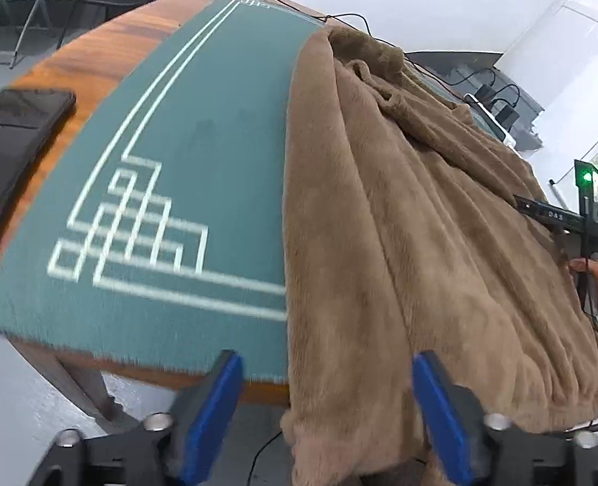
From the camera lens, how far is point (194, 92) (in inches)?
9.58

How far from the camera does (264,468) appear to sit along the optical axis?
799 millimetres

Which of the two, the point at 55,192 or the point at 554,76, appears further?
the point at 554,76

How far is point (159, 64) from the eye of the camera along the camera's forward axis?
0.831 feet

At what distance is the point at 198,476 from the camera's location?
6.2 cm

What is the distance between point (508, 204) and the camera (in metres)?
0.386

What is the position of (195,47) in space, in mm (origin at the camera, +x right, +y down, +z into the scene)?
(-116, -213, 302)

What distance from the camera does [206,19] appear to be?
1.238 ft

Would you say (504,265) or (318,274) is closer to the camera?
(318,274)

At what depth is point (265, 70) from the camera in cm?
32.7

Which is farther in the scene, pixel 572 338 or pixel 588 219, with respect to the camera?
pixel 588 219

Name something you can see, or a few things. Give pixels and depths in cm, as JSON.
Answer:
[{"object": "green mat", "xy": [205, 130], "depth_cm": 21.8}, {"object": "wooden table", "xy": [119, 39], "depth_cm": 26.4}]

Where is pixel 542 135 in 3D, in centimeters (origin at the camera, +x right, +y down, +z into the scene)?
(141.4, -68.0, 149.1)

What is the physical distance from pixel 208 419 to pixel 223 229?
0.365ft

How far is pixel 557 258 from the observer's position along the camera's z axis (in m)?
0.377

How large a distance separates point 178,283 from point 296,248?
2.44 inches

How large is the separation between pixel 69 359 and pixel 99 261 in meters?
0.046

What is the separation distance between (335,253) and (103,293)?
0.369ft
